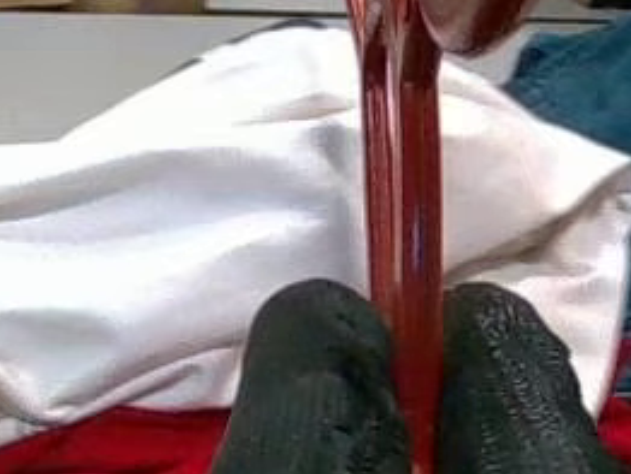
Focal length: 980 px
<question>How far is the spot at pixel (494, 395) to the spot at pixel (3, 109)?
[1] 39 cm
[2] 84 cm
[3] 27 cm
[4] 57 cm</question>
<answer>4</answer>
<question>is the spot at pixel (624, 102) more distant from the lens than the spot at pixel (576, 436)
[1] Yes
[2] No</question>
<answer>1</answer>
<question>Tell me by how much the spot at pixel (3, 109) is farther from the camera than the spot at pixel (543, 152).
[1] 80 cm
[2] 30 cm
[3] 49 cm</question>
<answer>2</answer>
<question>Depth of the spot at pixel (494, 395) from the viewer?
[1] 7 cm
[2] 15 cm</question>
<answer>1</answer>
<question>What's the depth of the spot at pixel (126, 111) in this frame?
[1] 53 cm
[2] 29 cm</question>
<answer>2</answer>
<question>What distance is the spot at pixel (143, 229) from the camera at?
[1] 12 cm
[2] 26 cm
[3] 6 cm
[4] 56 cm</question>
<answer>2</answer>
